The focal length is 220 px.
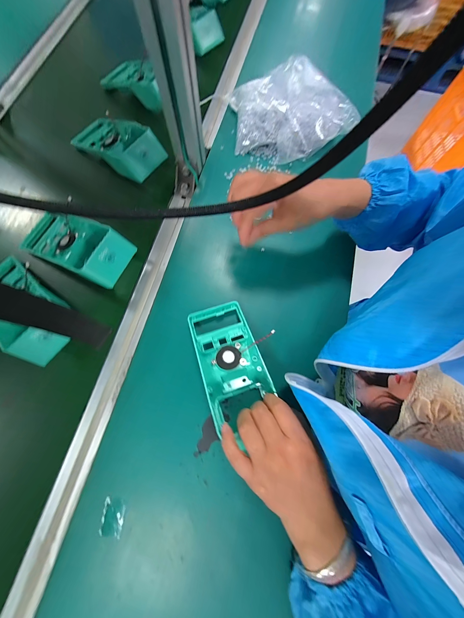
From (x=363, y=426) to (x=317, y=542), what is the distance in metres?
0.129

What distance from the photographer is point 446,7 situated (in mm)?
1242

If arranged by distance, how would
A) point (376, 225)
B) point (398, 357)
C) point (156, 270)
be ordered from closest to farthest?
point (398, 357)
point (376, 225)
point (156, 270)

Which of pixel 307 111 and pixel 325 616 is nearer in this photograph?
pixel 325 616

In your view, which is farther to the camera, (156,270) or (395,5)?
(395,5)

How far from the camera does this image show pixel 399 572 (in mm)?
167

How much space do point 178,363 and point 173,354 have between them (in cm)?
1.7

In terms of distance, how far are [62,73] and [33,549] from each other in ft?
4.647

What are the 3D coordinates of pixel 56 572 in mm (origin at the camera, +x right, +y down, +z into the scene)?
(-239, 360, 297)

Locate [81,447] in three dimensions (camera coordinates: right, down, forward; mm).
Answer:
(-198, 182, 286)

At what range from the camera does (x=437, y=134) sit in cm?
118.0

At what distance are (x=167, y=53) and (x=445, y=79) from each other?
231.7 centimetres

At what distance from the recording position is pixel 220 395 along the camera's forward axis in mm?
300

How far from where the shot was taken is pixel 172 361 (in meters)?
0.342

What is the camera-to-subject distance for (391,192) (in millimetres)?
264

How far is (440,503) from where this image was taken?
0.143 meters

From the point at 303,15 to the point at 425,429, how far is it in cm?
179.9

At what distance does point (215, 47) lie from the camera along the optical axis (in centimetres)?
48.5

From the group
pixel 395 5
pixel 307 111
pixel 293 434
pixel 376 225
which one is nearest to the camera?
pixel 293 434

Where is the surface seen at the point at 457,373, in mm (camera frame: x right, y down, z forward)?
(183, 52, 177)

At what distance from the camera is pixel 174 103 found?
0.295m

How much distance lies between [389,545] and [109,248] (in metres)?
0.435

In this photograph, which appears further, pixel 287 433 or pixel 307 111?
pixel 307 111
